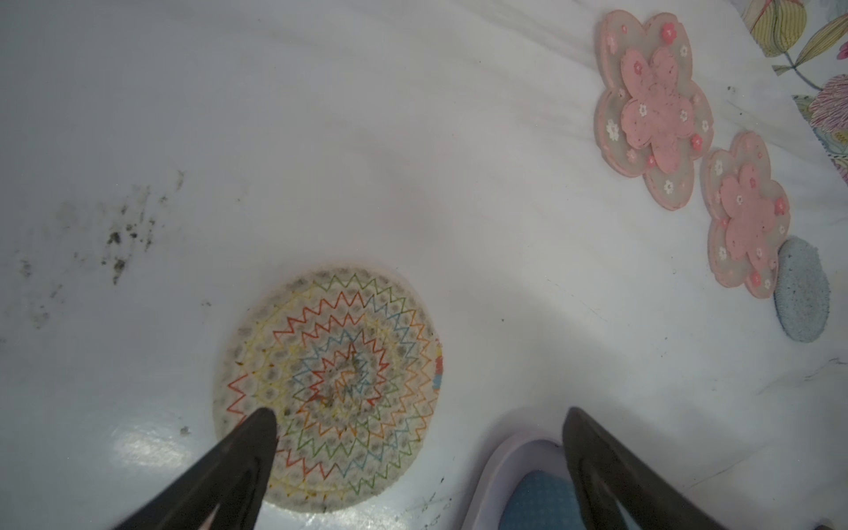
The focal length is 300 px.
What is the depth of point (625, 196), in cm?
22.9
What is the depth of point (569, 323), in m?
0.202
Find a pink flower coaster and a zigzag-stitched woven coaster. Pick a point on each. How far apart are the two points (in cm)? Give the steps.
Pink flower coaster: at (746, 201), depth: about 29.2 cm
Zigzag-stitched woven coaster: at (334, 354), depth: about 14.4 cm
Gap in the image plane: about 37.5 cm
Depth gap = 29.2 - 14.4 = 14.8 cm
Straight-line distance = sqrt(gap in the image plane^2 + depth gap^2) = sqrt(37.5^2 + 14.8^2) = 40.3 cm
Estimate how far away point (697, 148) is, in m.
0.265
